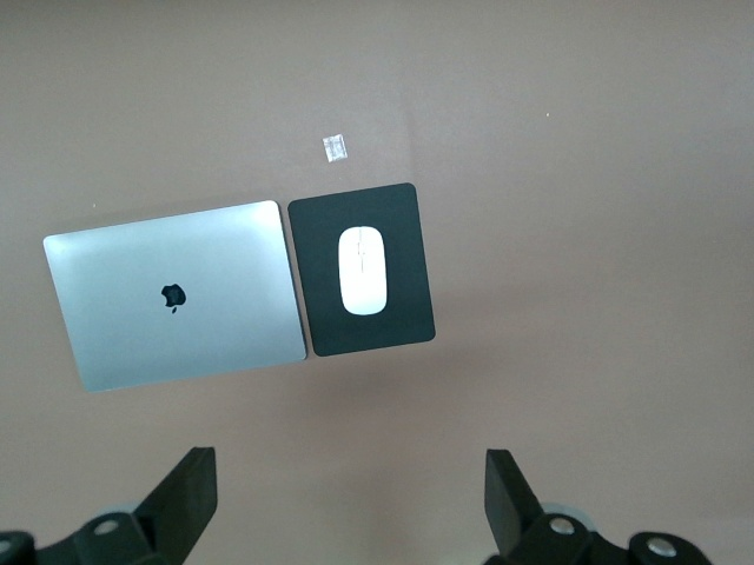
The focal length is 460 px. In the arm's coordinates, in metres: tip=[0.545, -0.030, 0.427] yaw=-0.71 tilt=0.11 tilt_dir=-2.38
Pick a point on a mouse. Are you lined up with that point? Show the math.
Mouse: at (364, 271)
Where the gripper would land: (376, 273)
Error right in the picture ≈ -0.014 m
Error up in the picture ≈ 0.002 m
Picture right, in the arm's axes = (cos(yaw), sin(yaw)) = (cos(-0.71), sin(-0.71)) = (0.758, -0.652)
Picture up, in the arm's axes = (-sin(yaw), cos(yaw)) = (0.652, 0.758)
Move = error right * picture right + error up * picture up = -0.014 * (0.758, -0.652) + 0.002 * (0.652, 0.758) = (-0.009, 0.011) m
New position = tip + move = (0.545, -0.030) + (-0.009, 0.011) = (0.536, -0.019) m
Distance to move = sqrt((-0.009)^2 + 0.011^2) = 0.014 m
Lined up (within 0.02 m)? 0.014 < 0.02, so yes
